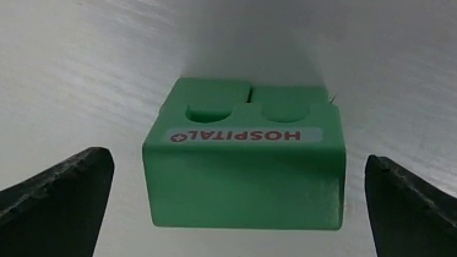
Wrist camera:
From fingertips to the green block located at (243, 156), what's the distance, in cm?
1.3 cm
